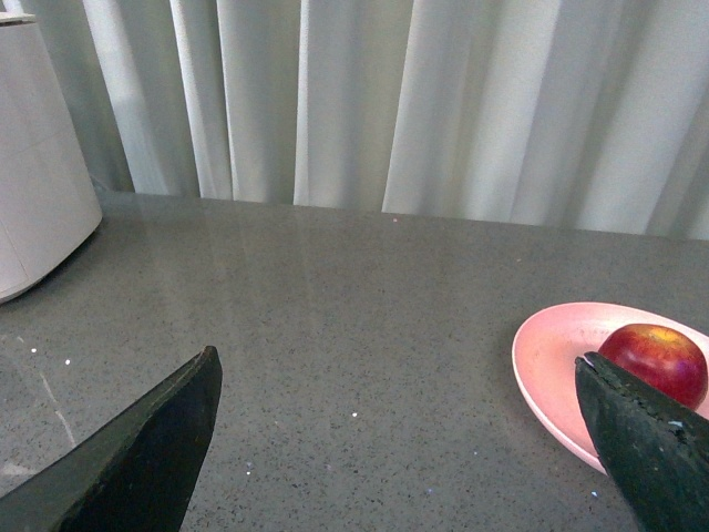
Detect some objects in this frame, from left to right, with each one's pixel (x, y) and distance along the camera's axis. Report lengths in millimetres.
white cylindrical container: [49, 206], 540 mm
pink plate: [545, 348], 447 mm
white curtain: [594, 114], 612 mm
red apple: [664, 358], 348 mm

